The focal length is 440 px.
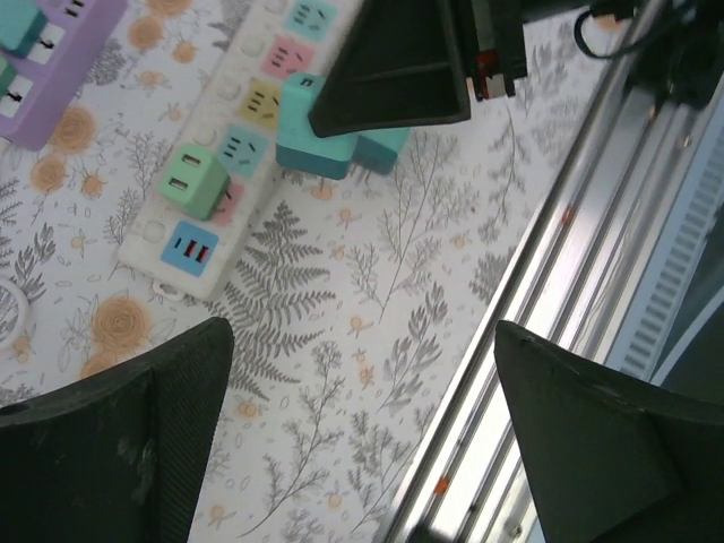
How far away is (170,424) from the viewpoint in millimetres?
102

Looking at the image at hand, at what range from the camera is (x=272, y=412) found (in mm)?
345

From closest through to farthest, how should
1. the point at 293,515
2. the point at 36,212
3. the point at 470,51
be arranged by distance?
the point at 470,51, the point at 293,515, the point at 36,212

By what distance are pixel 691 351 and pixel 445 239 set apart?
221mm

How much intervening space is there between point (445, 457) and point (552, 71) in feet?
1.120

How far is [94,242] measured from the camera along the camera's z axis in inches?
14.17

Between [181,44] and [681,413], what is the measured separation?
17.21 inches

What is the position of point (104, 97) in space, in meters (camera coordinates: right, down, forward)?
(-0.217, -0.150, 0.377)

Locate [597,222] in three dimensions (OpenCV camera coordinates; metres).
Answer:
(0.203, -0.042, 0.372)

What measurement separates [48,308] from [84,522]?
34.4cm

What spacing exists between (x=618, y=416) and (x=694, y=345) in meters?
0.366

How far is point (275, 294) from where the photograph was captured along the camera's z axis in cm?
35.7

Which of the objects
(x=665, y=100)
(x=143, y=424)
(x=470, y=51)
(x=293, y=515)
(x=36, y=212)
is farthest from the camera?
(x=665, y=100)

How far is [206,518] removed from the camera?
333 millimetres

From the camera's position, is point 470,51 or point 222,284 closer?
point 470,51

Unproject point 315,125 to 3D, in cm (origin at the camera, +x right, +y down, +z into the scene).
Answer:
(-2.1, -7.3, 21.9)

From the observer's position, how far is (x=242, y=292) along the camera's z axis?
1.170 feet

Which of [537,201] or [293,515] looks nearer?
[293,515]

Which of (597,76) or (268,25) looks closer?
(268,25)

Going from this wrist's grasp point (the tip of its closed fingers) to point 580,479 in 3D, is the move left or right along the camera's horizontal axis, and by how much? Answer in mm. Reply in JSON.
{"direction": "right", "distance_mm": 44}

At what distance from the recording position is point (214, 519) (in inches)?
13.12

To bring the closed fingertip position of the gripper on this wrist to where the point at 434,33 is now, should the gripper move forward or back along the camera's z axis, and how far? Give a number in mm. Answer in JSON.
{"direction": "forward", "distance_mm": 29}

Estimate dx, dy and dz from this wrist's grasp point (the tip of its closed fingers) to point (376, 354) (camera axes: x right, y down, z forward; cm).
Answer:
(1.3, 4.7, 20.3)

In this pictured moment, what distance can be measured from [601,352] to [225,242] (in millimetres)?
310

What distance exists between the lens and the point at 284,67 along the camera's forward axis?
0.351m

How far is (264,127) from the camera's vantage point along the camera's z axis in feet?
1.130

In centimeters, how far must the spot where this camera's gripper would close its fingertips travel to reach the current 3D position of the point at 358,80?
11.6
